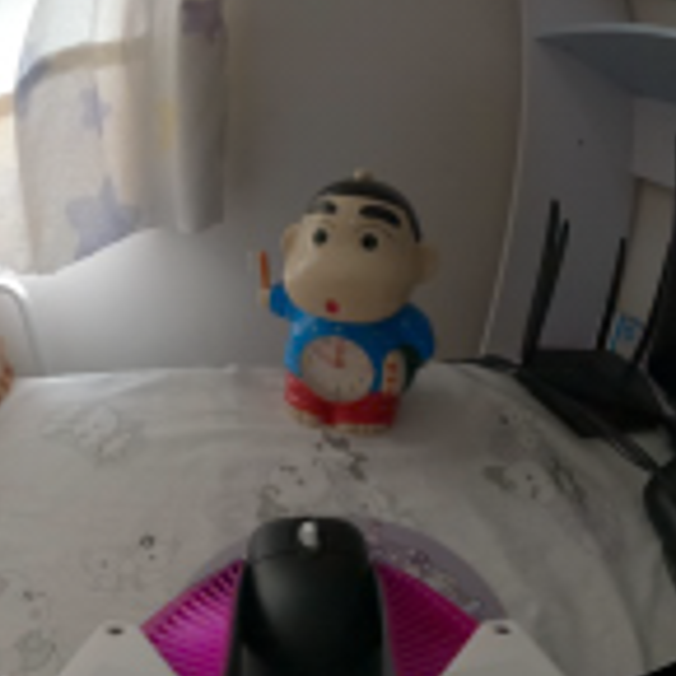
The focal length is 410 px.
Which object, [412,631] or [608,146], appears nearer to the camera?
[412,631]

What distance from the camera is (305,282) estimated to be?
12.00 inches

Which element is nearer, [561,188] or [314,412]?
[314,412]

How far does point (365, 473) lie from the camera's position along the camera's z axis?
0.33 metres

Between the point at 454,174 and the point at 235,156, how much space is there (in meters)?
0.33

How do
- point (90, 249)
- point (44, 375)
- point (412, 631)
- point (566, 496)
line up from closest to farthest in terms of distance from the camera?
point (412, 631) < point (566, 496) < point (90, 249) < point (44, 375)

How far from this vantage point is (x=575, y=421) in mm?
392

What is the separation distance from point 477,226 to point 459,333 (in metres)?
0.20

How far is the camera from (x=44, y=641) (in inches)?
5.91

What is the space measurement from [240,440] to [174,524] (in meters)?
0.10

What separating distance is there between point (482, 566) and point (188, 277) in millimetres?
580

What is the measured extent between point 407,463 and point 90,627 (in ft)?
0.93

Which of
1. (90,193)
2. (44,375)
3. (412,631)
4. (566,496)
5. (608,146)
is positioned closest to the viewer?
(412,631)

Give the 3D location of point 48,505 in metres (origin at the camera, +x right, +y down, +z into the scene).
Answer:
(-0.239, 0.127, 0.251)

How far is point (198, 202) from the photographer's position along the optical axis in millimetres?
510

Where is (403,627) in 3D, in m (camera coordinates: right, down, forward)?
(0.020, 0.082, 0.095)

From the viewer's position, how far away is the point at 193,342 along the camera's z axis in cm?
68.2

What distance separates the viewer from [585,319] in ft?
2.33

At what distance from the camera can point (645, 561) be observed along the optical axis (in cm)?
24.0

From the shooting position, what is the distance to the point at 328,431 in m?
0.37

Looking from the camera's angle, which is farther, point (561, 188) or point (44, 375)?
point (44, 375)

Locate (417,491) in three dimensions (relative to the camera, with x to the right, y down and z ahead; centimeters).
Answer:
(6.6, 12.2, 31.0)

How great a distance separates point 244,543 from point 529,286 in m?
0.62
